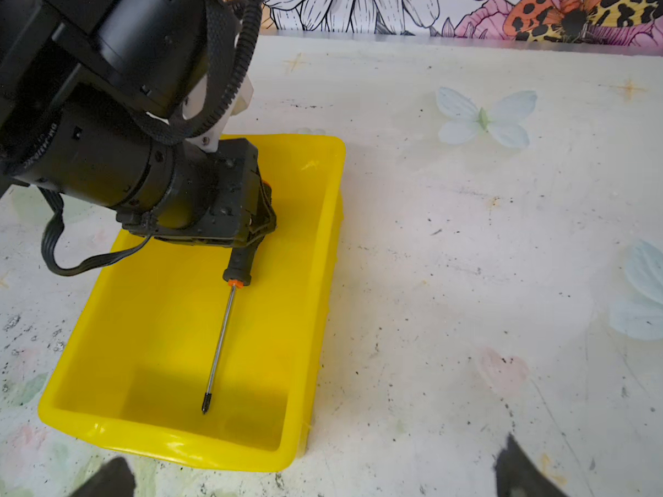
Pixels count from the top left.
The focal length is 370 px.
Need depth of the spot at x=94, y=18 from the camera.
Answer: 13.9 cm
What's the camera depth reading for the spot at x=568, y=284?
Answer: 30.8 cm
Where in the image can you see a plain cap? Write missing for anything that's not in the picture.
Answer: missing
Point to a screwdriver, then give the depth in cm. Write missing for anything that's not in the picture.
Answer: x=221, y=336, 31.9 cm
Find the bin. Give the pixel, then the depth in cm. Write missing for anything that's not in the picture.
Answer: x=196, y=451, 21.0 cm
